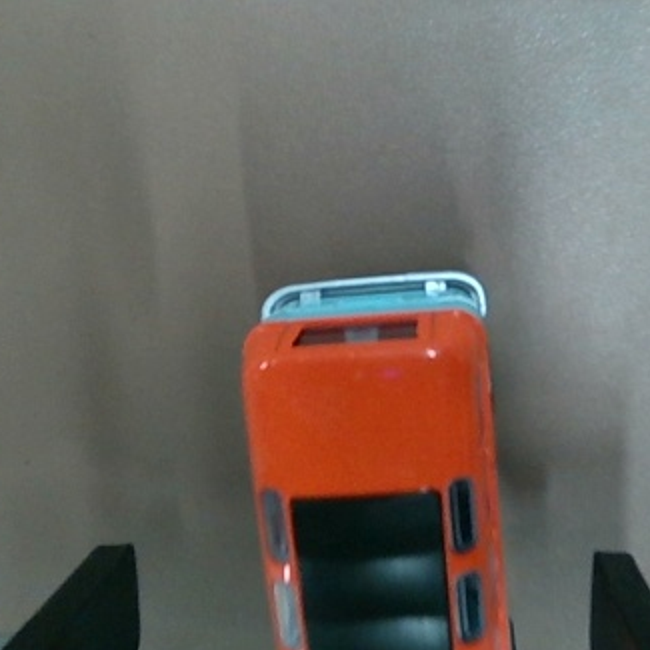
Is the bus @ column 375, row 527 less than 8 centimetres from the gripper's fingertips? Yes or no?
yes
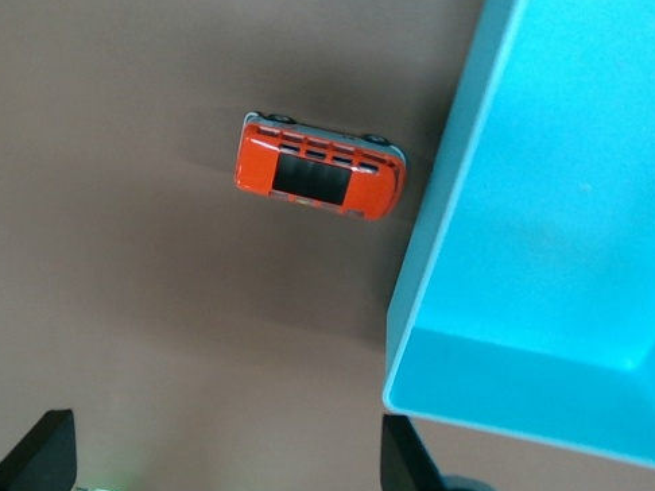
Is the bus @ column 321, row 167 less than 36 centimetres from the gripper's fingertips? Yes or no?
yes
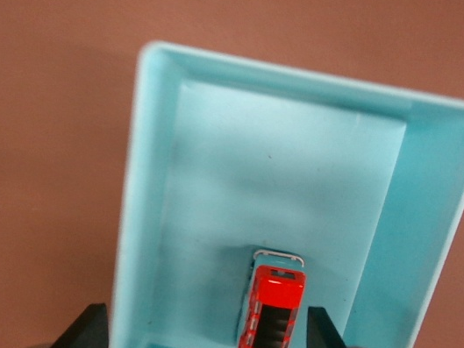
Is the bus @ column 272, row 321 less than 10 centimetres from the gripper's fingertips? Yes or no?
no
